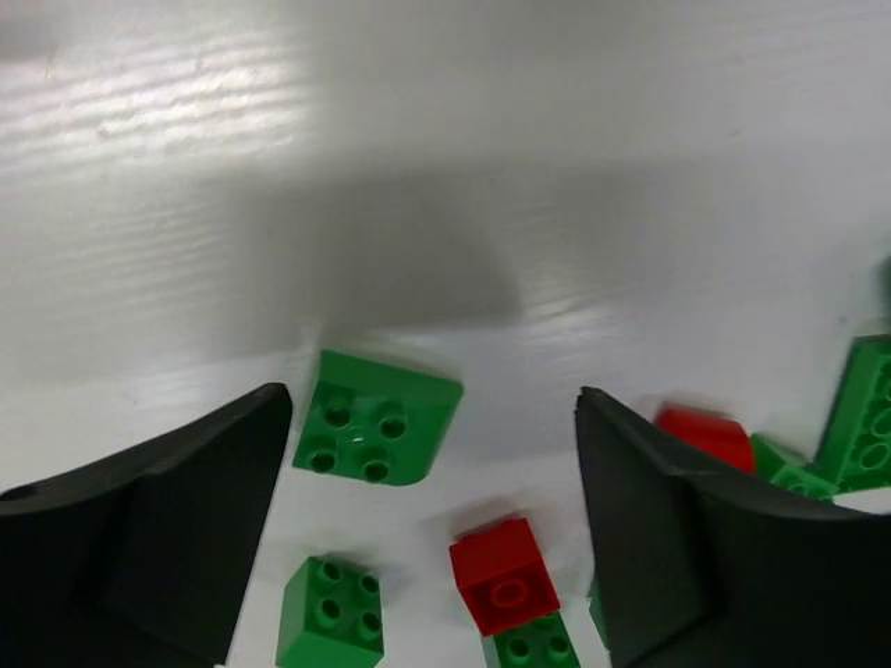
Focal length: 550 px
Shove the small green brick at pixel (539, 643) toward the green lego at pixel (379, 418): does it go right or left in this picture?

Left

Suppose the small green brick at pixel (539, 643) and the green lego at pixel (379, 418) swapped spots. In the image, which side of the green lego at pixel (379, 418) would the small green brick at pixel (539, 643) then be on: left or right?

Left

